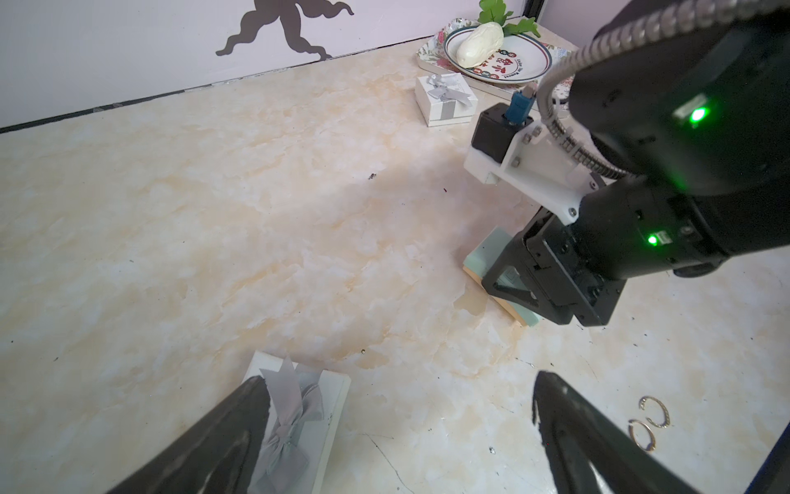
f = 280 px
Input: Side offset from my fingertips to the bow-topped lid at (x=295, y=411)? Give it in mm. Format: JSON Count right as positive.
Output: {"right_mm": -70}
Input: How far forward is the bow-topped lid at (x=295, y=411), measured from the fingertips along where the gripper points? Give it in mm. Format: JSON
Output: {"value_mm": 55}
